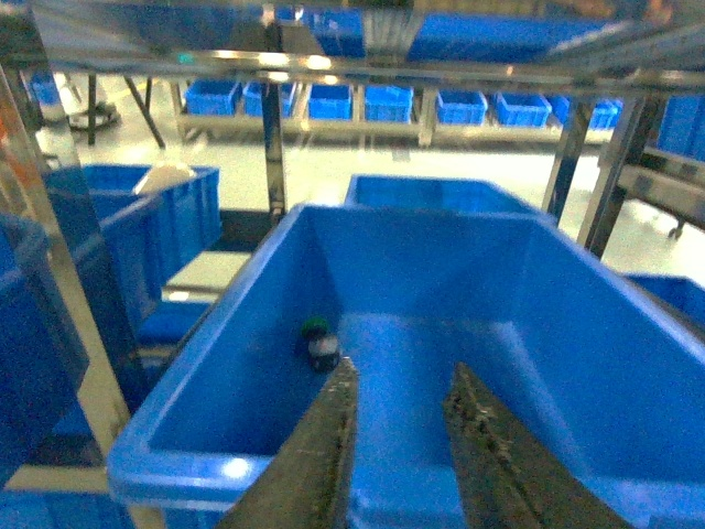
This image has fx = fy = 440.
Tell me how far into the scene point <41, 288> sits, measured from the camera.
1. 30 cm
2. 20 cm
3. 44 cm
1
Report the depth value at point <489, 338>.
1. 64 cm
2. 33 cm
1
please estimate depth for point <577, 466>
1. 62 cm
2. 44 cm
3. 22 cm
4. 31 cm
2
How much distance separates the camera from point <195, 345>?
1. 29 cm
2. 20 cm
1
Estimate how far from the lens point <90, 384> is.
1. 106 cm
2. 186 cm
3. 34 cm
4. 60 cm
3
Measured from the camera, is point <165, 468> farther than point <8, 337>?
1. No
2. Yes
1
